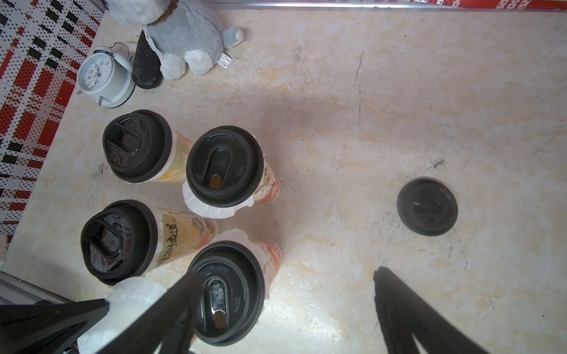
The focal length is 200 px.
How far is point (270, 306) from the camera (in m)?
0.355
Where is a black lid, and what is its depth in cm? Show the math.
Location: (225, 161)
Edge pixels: (188, 156), (261, 176)
Apparent size = √((261 - 188)² + (176 - 156)²) = 76 px
Actual size ≈ 8.3 cm
Depth = focal length · actual size / apparent size = 200 · 8.3 / 76 = 21.8 cm
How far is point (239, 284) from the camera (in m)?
0.192
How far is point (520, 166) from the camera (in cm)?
33.3
